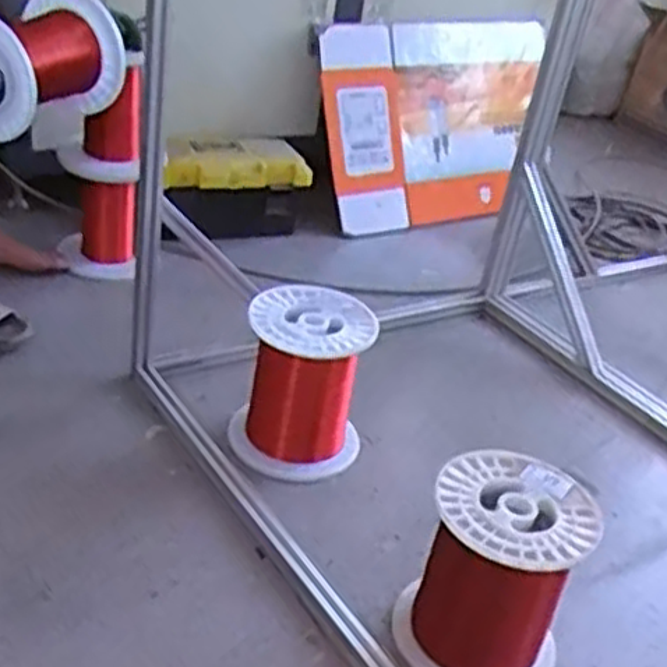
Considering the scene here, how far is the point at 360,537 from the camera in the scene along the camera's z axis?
4.337 ft

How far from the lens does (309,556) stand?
1.276m

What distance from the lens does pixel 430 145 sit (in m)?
2.289

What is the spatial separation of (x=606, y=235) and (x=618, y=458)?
2.959 ft

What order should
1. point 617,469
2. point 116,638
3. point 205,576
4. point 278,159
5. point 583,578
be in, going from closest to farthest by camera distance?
point 116,638
point 205,576
point 583,578
point 617,469
point 278,159

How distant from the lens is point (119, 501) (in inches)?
50.84

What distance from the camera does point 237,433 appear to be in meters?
1.485

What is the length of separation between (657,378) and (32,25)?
4.367ft

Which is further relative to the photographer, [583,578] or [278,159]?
[278,159]

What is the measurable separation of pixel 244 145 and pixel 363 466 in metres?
0.888

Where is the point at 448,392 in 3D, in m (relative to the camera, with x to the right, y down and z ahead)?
(0.210, 0.109, 1.674)

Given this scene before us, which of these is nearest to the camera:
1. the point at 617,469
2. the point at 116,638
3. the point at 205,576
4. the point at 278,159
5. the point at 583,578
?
the point at 116,638

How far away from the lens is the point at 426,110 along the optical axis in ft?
7.500

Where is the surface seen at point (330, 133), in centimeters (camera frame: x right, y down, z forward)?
(-0.9, -45.5, 210.8)

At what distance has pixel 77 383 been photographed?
1.514 meters

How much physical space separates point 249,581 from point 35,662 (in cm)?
28.9

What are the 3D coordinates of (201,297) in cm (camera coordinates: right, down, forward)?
(-23.9, -6.4, 165.4)

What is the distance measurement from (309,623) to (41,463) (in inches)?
18.17

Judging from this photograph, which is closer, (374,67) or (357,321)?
(357,321)

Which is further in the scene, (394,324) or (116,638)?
(394,324)

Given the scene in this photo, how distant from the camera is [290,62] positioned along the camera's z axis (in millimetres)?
2158

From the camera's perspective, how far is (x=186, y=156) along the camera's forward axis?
200.4 centimetres

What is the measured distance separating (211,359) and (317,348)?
13.07 inches
